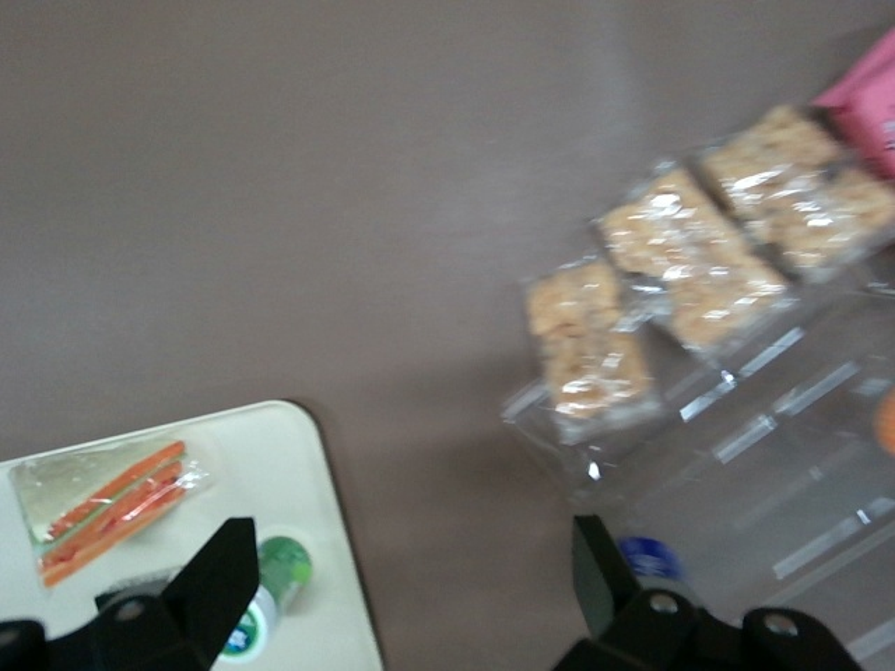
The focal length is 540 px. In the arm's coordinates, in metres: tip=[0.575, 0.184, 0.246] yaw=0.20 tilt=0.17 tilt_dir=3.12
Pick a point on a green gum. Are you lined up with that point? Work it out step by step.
Green gum: pixel (273, 579)
Going straight down, the gripper lands at: (498, 375)
Offset right in the picture ≈ -0.163 m
Offset up in the picture ≈ -0.145 m
Picture right, in the arm's axes = (cos(yaw), sin(yaw)) = (cos(0.20), sin(0.20)) = (0.980, 0.199)
Picture up, in the arm's axes = (-sin(yaw), cos(yaw)) = (-0.199, 0.980)
Move = offset right × picture right + offset up × picture up = -0.163 × (0.980, 0.199) + (-0.145) × (-0.199, 0.980) = (-0.131, -0.175) m
Goal = tip + move = (0.575, 0.184) + (-0.131, -0.175) = (0.444, 0.009) m
Length of the move = √((-0.131)² + (-0.175)²) = 0.219 m
Lined up (within 0.02 m)? 0.219 ≥ 0.02, so no
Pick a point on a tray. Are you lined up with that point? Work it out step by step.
Tray: pixel (259, 470)
Going straight down, the gripper lands at: (498, 375)
Offset right in the picture ≈ -0.197 m
Offset up in the picture ≈ -0.080 m
Picture right, in the arm's axes = (cos(yaw), sin(yaw)) = (cos(0.20), sin(0.20)) = (0.980, 0.199)
Picture up, in the arm's axes = (-sin(yaw), cos(yaw)) = (-0.199, 0.980)
Move = offset right × picture right + offset up × picture up = -0.197 × (0.980, 0.199) + (-0.080) × (-0.199, 0.980) = (-0.177, -0.118) m
Goal = tip + move = (0.575, 0.184) + (-0.177, -0.118) = (0.398, 0.066) m
Length of the move = √((-0.177)² + (-0.118)²) = 0.213 m
Lined up (within 0.02 m)? 0.213 ≥ 0.02, so no
